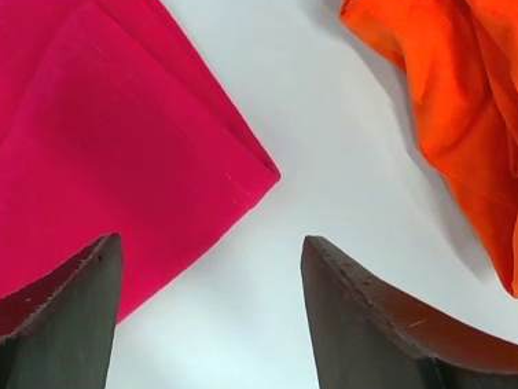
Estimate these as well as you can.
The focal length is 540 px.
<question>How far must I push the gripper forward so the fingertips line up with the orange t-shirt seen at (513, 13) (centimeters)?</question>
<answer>Roughly 8.6 centimetres</answer>
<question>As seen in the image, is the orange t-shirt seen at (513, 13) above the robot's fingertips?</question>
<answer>Yes</answer>
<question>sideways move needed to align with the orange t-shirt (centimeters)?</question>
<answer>Right: 10.8 centimetres</answer>
